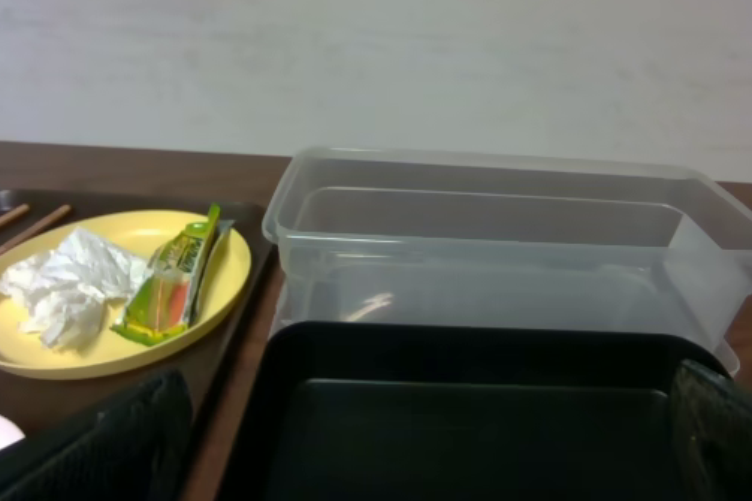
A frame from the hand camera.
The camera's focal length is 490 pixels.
Pulling the white tissue at (x=72, y=290) to centre it in the picture: is the leading edge its right or left side? -> Right
If the green wrapper at (x=177, y=280) swapped spots with whatever lies at the centre of the frame, would the green wrapper at (x=177, y=280) head left or right? -> Right
Pushing the green wrapper at (x=177, y=280) rightward: does that bring it nearer the image centre? -> Yes
